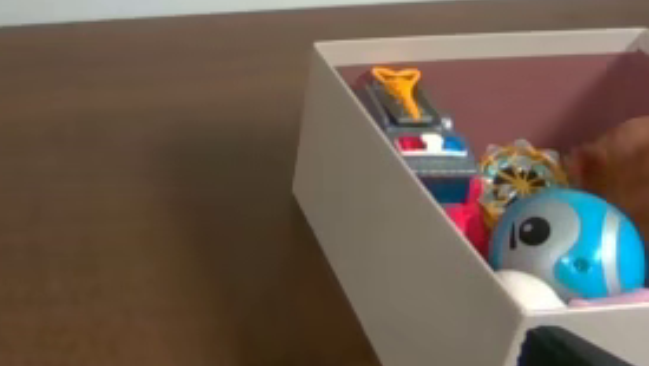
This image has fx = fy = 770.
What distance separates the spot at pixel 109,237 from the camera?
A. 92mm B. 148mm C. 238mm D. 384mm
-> D.
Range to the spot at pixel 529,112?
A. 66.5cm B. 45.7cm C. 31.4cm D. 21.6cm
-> B.
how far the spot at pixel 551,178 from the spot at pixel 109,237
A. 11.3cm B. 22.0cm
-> B.
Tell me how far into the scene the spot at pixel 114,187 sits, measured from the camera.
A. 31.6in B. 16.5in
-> B.
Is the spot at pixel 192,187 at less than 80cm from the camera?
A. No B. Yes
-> B.
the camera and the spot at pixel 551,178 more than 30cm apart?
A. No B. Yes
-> B.
